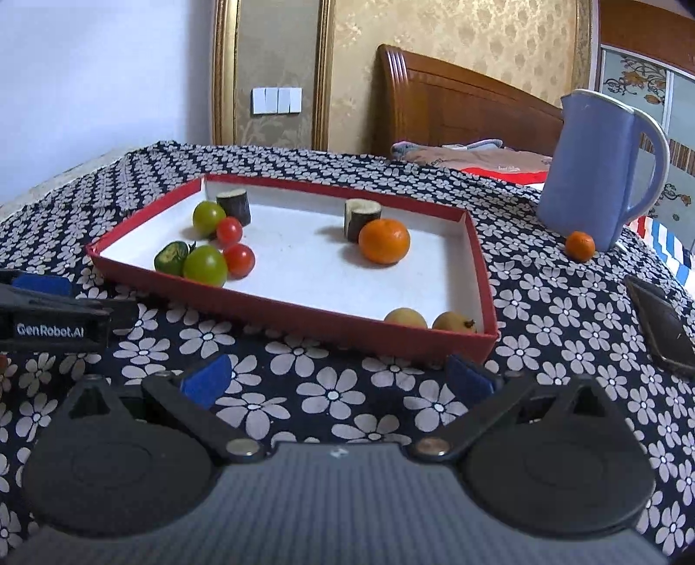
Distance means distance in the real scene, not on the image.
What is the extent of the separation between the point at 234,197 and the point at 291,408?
0.744 ft

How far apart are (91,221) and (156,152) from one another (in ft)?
1.181

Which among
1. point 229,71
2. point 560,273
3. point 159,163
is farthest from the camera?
point 229,71

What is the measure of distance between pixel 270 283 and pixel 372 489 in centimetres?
21.7

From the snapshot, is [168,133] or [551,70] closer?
[168,133]

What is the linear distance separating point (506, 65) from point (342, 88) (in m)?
1.122

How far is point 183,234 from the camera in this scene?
309 millimetres

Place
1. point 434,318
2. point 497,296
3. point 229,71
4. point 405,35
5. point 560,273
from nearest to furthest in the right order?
1. point 434,318
2. point 497,296
3. point 560,273
4. point 229,71
5. point 405,35

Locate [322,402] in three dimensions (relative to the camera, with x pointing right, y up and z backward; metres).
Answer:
(-0.009, -0.069, -0.169)

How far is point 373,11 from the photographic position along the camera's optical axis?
3.135ft

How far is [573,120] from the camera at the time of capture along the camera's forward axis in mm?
352

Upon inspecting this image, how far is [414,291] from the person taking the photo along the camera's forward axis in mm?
255

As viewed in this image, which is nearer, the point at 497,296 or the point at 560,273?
the point at 497,296

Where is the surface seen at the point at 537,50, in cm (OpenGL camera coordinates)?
(129.5, 146.8, -142.3)

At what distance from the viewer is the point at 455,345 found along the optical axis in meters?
0.177

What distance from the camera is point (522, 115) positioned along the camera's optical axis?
1.515 metres

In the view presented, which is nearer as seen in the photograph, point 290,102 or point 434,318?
point 434,318

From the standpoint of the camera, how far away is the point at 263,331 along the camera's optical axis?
0.212 m

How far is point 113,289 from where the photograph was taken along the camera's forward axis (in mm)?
231

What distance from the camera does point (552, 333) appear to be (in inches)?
8.60

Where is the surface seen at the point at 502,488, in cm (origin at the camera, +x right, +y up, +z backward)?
(2.8, -3.6, -4.1)

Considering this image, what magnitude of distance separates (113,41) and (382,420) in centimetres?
120.7

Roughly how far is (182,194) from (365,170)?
0.317 m
